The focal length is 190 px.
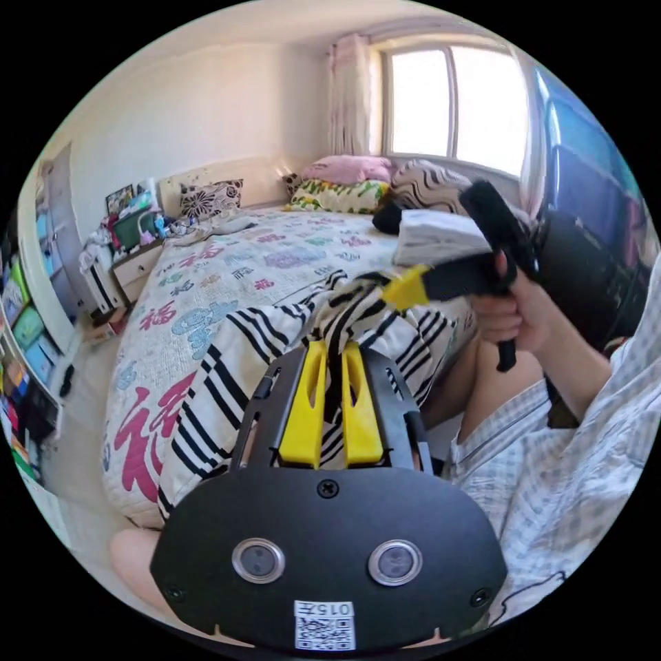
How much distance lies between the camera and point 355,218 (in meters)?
1.020

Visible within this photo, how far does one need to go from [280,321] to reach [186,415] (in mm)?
163

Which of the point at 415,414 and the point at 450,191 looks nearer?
the point at 415,414

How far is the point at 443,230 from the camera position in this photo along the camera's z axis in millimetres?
404

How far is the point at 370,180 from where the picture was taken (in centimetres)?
116.9

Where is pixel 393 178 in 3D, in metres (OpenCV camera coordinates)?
(0.428, -1.142, 1.076)

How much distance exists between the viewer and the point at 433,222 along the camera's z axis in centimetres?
42.5

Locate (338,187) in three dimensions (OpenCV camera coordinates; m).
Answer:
(0.033, -1.195, 1.275)

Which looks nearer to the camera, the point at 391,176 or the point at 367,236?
the point at 367,236

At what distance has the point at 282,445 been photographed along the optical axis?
0.063 meters

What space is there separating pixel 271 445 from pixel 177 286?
61.6 centimetres

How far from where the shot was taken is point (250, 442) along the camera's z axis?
2.58 inches

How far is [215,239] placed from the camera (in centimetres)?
78.2

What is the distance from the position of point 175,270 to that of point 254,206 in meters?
1.570

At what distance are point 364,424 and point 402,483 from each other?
0.092 ft

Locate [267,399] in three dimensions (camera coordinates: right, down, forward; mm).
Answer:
(-30, 28, 81)

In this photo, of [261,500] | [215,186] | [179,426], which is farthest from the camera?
[215,186]

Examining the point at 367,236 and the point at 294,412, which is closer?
the point at 294,412

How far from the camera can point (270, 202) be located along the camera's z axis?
1.735 meters

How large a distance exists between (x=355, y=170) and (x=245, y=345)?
5.429 feet

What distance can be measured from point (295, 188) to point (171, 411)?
7.415 feet

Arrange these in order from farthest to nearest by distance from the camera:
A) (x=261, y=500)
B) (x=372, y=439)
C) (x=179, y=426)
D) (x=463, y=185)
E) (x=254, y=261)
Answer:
(x=463, y=185) → (x=254, y=261) → (x=179, y=426) → (x=372, y=439) → (x=261, y=500)

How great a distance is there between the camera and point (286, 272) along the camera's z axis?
1.509ft
